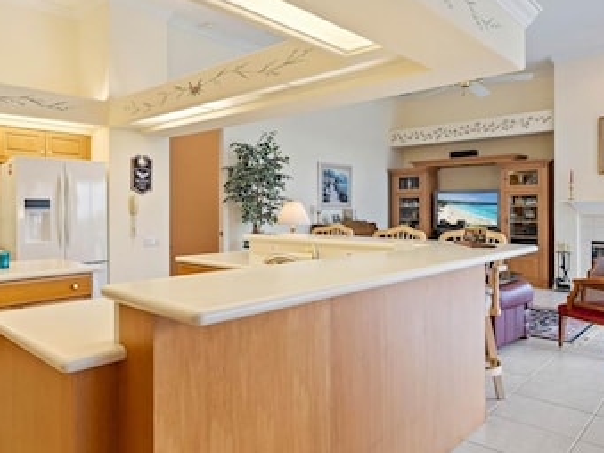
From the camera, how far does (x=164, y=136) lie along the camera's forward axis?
16.9 ft

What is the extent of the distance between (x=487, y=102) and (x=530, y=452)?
747cm

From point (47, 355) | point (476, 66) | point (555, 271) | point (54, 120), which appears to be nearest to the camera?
point (47, 355)

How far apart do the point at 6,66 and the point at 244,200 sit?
3.25 metres

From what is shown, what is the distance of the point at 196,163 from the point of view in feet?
21.2

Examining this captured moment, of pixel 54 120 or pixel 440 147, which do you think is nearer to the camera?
pixel 54 120

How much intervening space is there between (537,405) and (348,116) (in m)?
6.33

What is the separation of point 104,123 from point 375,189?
599cm

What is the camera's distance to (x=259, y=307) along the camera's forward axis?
4.13 feet

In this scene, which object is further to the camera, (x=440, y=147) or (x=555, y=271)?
(x=440, y=147)

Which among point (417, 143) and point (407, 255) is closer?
point (407, 255)

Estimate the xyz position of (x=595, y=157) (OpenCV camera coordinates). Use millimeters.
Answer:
(4119, -998, 7678)

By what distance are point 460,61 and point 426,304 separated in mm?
1318

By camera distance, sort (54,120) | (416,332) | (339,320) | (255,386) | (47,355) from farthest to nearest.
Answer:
1. (54,120)
2. (416,332)
3. (339,320)
4. (255,386)
5. (47,355)

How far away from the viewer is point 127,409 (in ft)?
4.22

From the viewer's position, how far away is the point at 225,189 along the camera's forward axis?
6530 mm

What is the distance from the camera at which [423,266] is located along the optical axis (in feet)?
6.97

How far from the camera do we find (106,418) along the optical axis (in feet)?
4.26

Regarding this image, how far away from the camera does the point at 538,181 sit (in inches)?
327

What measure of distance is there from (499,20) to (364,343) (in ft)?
5.92

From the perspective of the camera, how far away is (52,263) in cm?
307

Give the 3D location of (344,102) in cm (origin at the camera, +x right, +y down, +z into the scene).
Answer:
(30, -96, 379)

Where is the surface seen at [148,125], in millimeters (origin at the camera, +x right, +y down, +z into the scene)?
(-1595, -1037, 4729)
